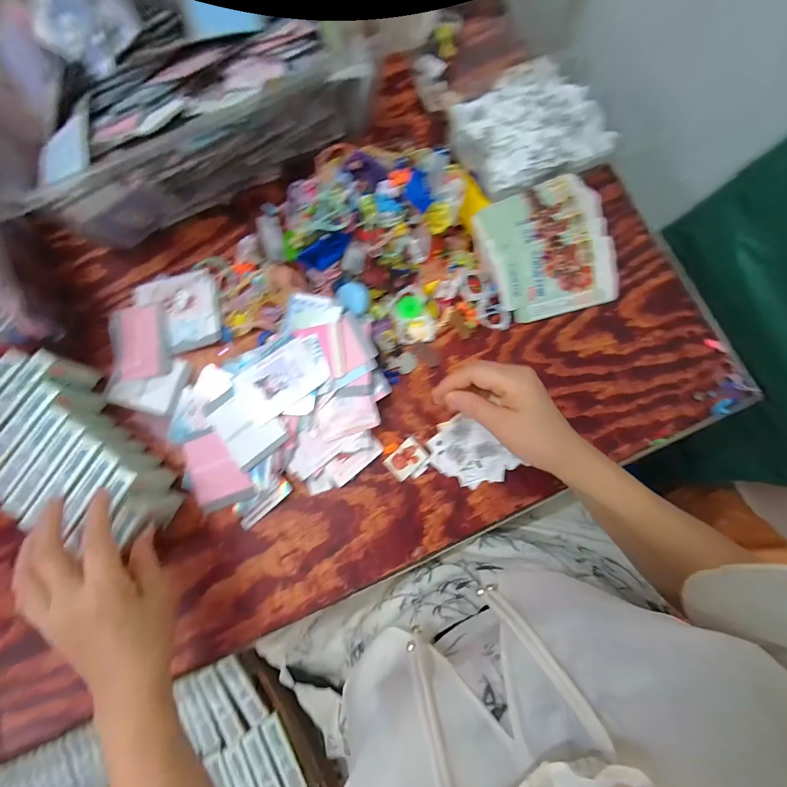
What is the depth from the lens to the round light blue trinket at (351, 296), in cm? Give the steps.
Edges: (335, 297), (370, 297)
Actual span parallel to the image plane ≈ 4.0 cm
Apparent span = 370 − 335 = 35 px
Focal length ≈ 370 px
Distance = focal length × actual span ÷ apparent span = 370 × 4.0 ÷ 35 = 42.3 cm
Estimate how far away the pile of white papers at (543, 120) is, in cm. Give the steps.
Edges: (463, 164), (588, 87)
Actual span parallel to the image plane ≈ 18.5 cm
Apparent span = √((588 − 463)² + (164 − 87)²) = 147 px
Distance = focal length × actual span ÷ apparent span = 370 × 18.5 ÷ 147 = 46.6 cm
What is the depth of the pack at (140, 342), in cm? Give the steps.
Edges: (140, 305), (140, 379)
Actual span parallel to the image plane ≈ 8.7 cm
Apparent span = 379 − 305 = 74 px
Distance = focal length × actual span ÷ apparent span = 370 × 8.7 ÷ 74 = 43.5 cm
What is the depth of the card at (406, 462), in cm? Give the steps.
Edges: (393, 476), (423, 447)
Actual span parallel to the image plane ≈ 4.7 cm
Apparent span = √((423 − 393)² + (476 − 447)²) = 42 px
Distance = focal length × actual span ÷ apparent span = 370 × 4.7 ÷ 42 = 41.4 cm
